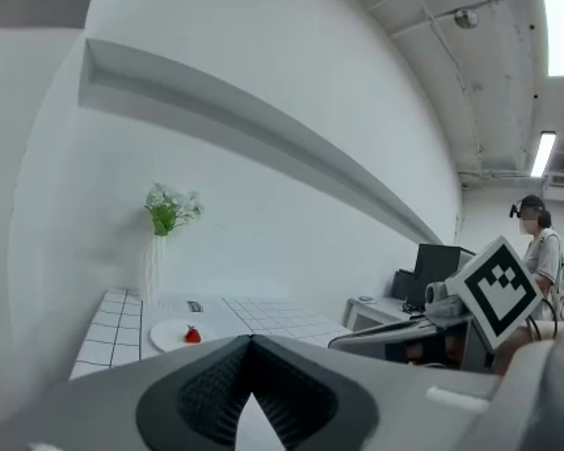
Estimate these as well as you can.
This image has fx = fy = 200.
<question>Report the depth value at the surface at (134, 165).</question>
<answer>52.4 centimetres</answer>
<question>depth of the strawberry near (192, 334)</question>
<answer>36.6 centimetres</answer>
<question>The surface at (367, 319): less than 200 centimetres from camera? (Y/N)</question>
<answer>Y</answer>
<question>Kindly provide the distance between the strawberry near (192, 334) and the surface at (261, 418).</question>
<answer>23.4 centimetres</answer>
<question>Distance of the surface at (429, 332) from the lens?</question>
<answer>13.2 centimetres</answer>
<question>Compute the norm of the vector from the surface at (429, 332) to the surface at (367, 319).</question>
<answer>135.7 centimetres</answer>
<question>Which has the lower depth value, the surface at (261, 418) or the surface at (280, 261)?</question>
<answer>the surface at (261, 418)</answer>
